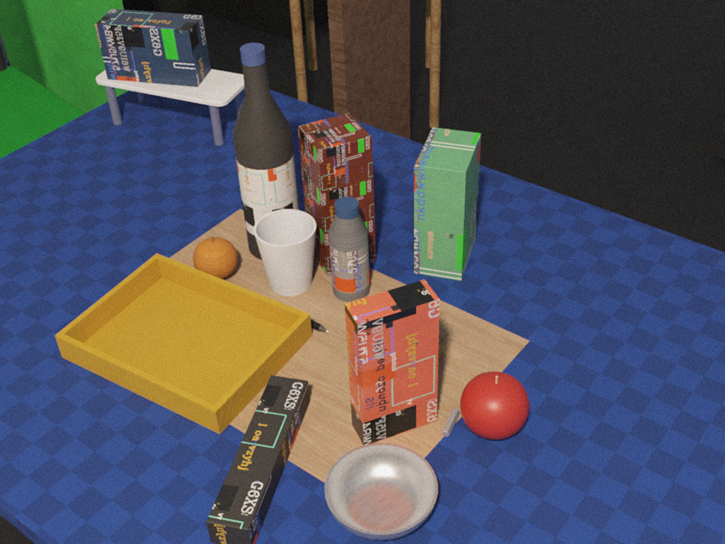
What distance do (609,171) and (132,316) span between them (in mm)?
1672

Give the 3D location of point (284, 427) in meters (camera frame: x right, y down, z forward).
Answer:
(-0.084, 0.168, 1.014)

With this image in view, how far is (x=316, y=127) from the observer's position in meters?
1.185

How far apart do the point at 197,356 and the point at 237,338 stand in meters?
0.056

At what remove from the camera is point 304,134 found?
1174mm

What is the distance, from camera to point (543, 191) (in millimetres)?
1407

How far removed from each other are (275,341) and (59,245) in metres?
0.392

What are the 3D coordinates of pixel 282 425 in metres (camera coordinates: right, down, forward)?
(-0.087, 0.167, 1.017)

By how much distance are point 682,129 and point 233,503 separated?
2.140 metres

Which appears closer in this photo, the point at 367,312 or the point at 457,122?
the point at 367,312

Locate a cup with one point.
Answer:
(288,259)

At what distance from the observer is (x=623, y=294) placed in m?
1.220

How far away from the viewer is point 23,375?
1.141 m

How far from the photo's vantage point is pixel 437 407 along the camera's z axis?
1077 mm

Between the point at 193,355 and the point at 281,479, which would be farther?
the point at 193,355

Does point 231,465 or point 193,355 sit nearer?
point 231,465

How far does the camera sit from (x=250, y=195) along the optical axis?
1236mm

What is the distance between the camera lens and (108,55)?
60.17 inches
